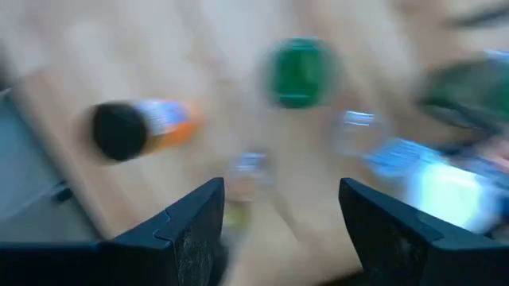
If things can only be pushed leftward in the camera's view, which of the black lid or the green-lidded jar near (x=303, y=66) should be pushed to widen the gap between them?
the black lid
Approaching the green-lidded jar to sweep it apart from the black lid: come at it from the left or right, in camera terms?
left
